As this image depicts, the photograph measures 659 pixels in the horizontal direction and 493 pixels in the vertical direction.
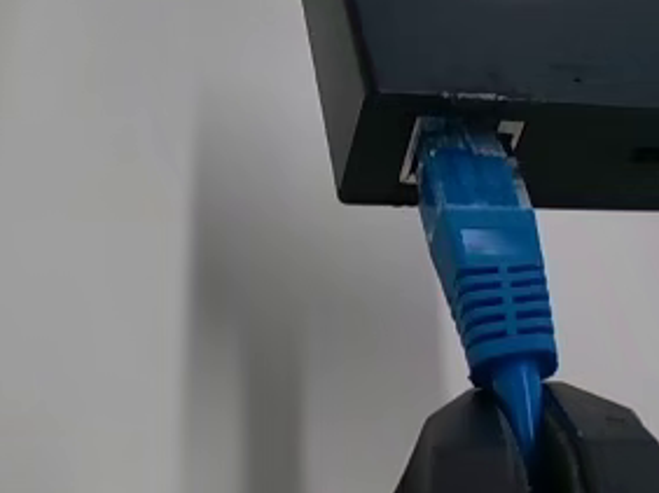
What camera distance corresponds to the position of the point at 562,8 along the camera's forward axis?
12.7cm

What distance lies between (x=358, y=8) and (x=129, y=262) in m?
0.07

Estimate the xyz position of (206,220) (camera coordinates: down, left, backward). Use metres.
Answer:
(-0.004, 0.022, -0.171)

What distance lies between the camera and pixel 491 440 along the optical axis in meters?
0.08

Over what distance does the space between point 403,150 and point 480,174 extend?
1.2 cm

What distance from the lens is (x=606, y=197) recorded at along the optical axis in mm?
127

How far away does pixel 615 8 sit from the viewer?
130mm

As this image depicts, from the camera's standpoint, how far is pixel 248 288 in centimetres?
17.0

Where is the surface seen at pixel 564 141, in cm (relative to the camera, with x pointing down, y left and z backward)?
(-1.4, -3.0, -11.8)

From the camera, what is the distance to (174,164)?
0.570 feet

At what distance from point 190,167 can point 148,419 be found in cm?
5.0

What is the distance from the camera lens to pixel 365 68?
110 mm

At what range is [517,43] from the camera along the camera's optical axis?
119mm
